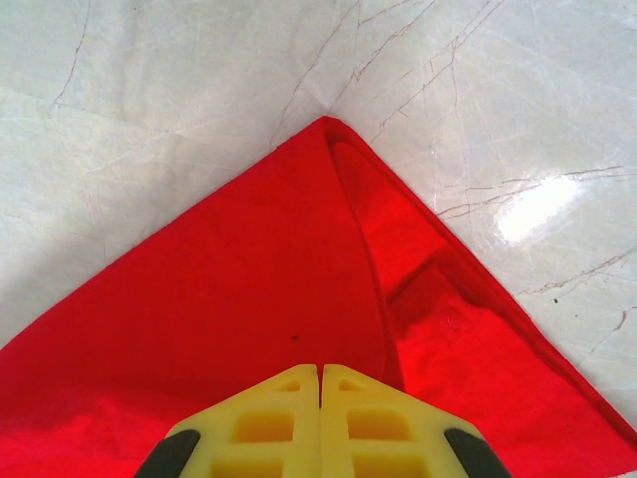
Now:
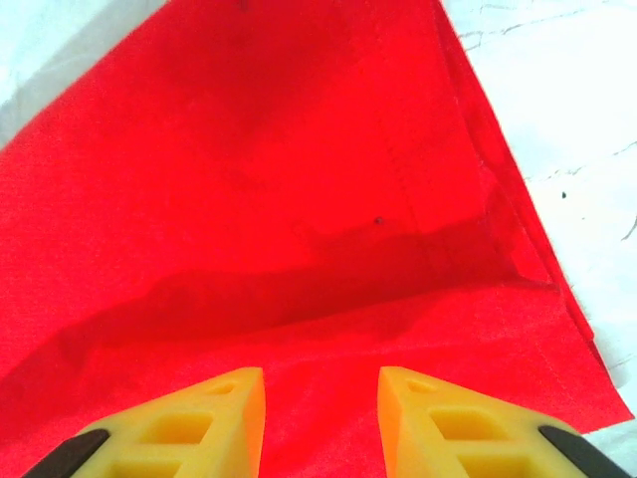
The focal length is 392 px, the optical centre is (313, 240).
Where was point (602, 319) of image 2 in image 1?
[614, 388]
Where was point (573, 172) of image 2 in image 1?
[560, 285]
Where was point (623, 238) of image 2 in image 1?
[616, 328]
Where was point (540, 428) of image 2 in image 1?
on the gripper
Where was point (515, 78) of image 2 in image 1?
[499, 229]
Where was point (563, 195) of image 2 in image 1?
[556, 301]
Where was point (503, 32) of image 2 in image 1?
[484, 202]
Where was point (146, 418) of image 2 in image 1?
on the gripper
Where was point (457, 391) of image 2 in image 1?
on the gripper
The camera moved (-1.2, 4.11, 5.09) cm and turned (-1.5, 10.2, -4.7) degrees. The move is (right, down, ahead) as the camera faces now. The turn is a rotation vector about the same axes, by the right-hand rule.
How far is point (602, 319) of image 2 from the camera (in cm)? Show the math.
Match in image 1: (614, 388)
Lens distortion: small
Corrected for the turn = (614, 388) rotated by (1.5, -10.2, 4.7) degrees = (503, 380)
Shift in x = 503 − 602 = -99 px
Pixels from centre = 503 − 313 = 190 px
Depth = (focal length × move right − pixels from centre × move ahead) ÷ shift = (392 × (-1.2) − 190 × 5.09) ÷ (-99) = (-470.4 − 967.1) ÷ (-99) = -1437.5 ÷ (-99) = 14.5 cm
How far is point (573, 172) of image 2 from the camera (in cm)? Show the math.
Match in image 1: (560, 285)
Lens distortion: small
Corrected for the turn = (560, 285) rotated by (1.5, -10.2, 4.7) degrees = (467, 287)
Shift in y = 287 − 172 = 115 px
Pixels from centre = 287 − 240 = 47 px
Depth = (focal length × move down − pixels from centre × move ahead) ÷ shift = (392 × 4.11 − 47 × 5.09) ÷ 115 = (1611.12 − 239.23) ÷ 115 = 1371.89 ÷ 115 = 11.9 cm
